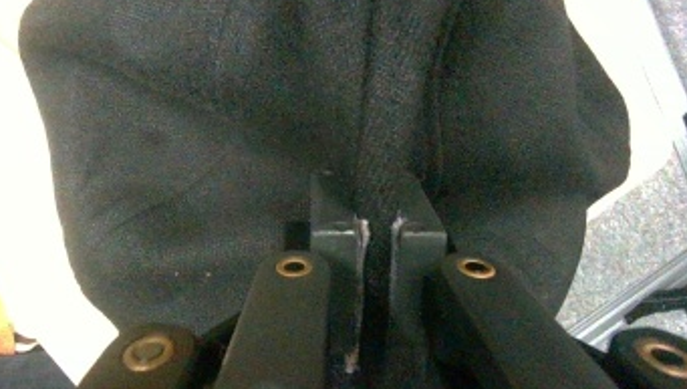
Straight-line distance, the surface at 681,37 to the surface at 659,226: 49.6 centimetres.
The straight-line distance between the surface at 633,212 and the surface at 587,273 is 20.4 centimetres.
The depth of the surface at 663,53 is 113.6 centimetres.
